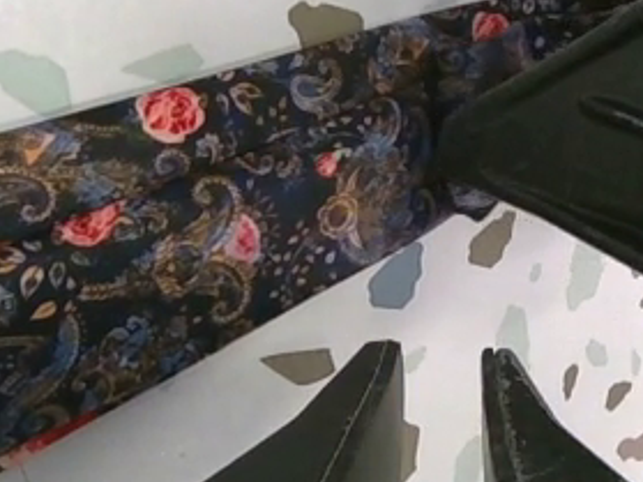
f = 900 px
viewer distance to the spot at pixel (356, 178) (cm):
18.5
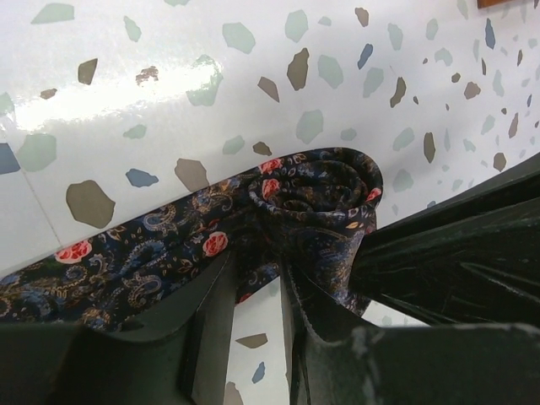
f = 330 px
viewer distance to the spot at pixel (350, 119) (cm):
18.2
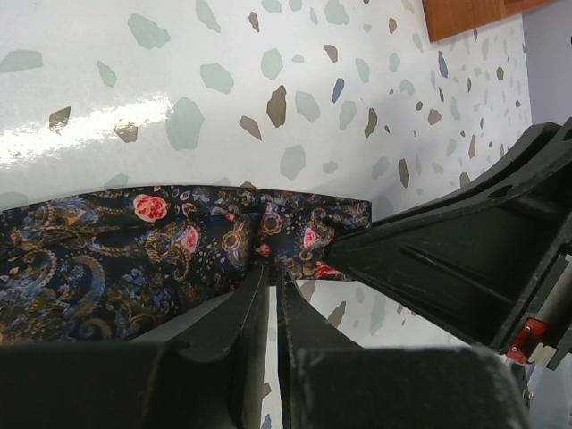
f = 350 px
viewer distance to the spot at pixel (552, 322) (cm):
13.5
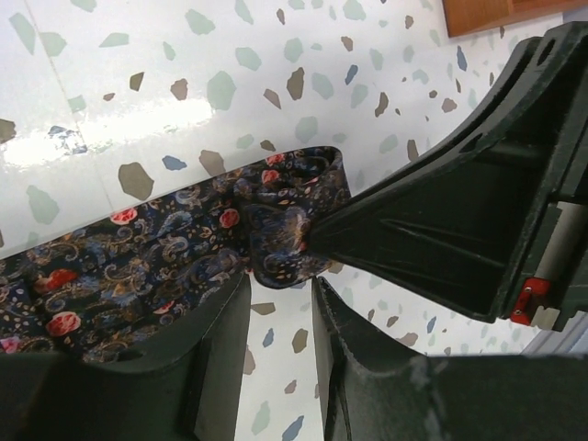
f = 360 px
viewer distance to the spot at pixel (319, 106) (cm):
22.9
